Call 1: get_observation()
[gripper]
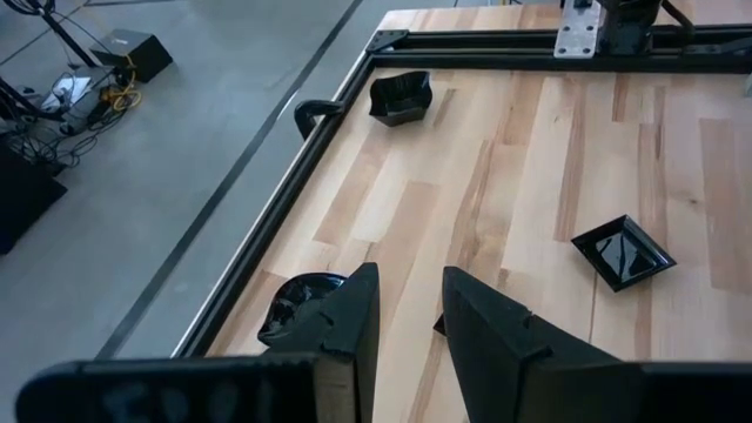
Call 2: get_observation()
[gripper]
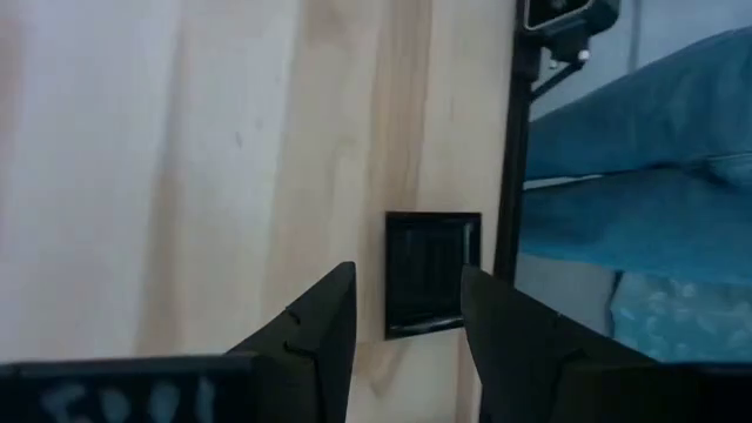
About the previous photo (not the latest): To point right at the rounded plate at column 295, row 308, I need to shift 10 cm to the left and 17 cm down.
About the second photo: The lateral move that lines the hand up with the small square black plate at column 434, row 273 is 2 cm to the right.
